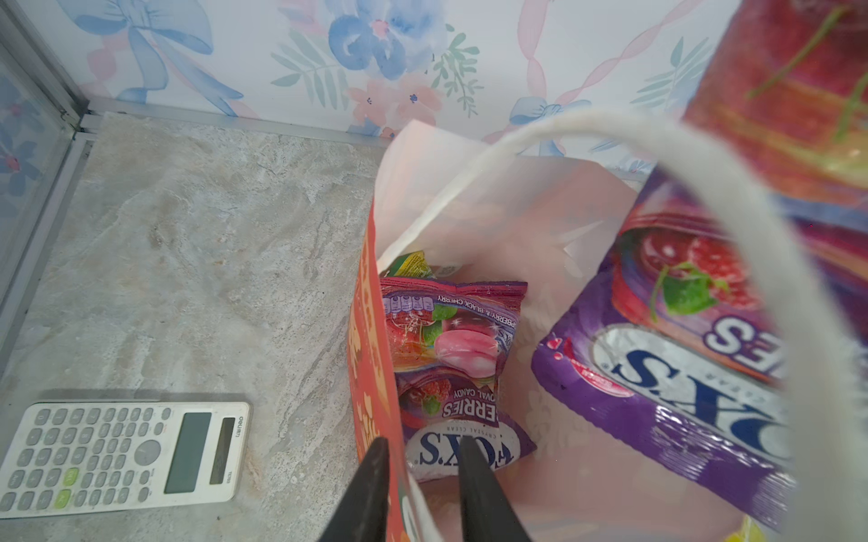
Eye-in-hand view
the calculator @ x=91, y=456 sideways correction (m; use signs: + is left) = 0.278
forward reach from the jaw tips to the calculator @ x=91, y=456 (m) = 0.106
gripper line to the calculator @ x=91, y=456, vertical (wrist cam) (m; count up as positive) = -0.150
